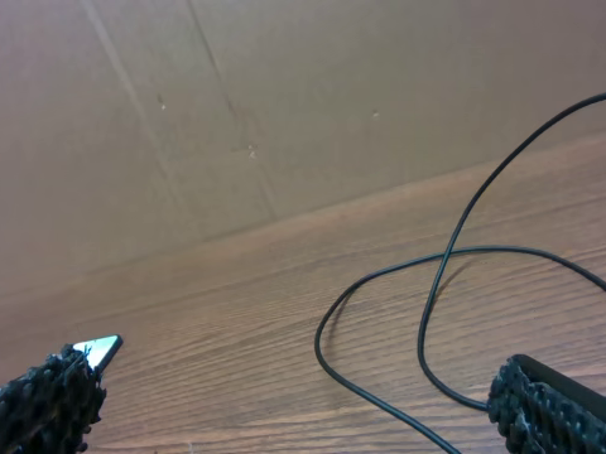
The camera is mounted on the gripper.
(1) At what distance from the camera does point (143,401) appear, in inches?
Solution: About 15.4in.
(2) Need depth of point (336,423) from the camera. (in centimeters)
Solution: It's roughly 29.8cm from the lens.
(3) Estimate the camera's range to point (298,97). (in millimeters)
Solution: It's roughly 570mm from the lens.
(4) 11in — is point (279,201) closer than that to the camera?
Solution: No.
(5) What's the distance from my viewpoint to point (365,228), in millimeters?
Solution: Roughly 534mm from the viewpoint.
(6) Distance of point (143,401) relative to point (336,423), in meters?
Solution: 0.201m or so.
